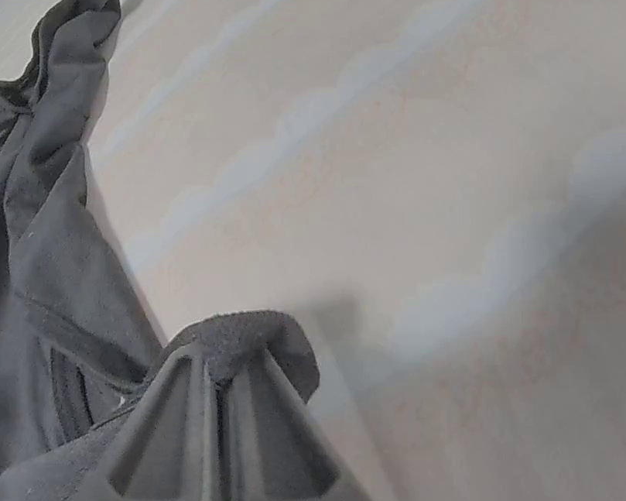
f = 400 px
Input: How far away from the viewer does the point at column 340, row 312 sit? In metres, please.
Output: 0.11 m.
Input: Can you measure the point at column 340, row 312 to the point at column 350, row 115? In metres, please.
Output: 0.06 m.
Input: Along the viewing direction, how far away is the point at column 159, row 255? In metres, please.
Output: 0.15 m.
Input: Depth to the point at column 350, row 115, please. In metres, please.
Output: 0.13 m.
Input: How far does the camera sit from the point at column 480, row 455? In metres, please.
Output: 0.09 m.
